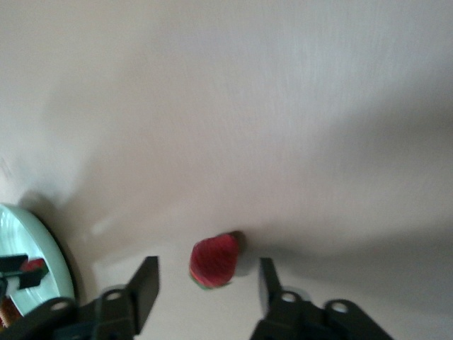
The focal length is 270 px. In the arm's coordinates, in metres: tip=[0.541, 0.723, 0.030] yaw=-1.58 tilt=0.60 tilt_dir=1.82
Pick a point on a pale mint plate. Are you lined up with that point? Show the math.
Pale mint plate: pixel (15, 234)
Spot straight below the gripper: (210, 270)
Error right in the image ≈ -0.355 m
Error up in the image ≈ -0.082 m (as if seen from straight overhead; perspective puts the point's pixel above the landing spot)
Image right, in the arm's axes = (cos(yaw), sin(yaw)) = (cos(-1.58), sin(-1.58)) = (-0.009, -1.000)
Image up, in the arm's axes = (-sin(yaw), cos(yaw)) = (1.000, -0.009)
Move = error right × image right + error up × image up = -0.355 × (-0.009, -1.000) + (-0.082) × (1.000, -0.009) = (-0.079, 0.356) m
Target = tip + move = (0.541, 0.723) + (-0.079, 0.356) = (0.462, 1.079) m
Distance to move = √((-0.079)² + 0.356²) = 0.365 m
Lined up (within 0.02 m)? 0.365 ≥ 0.02, so no
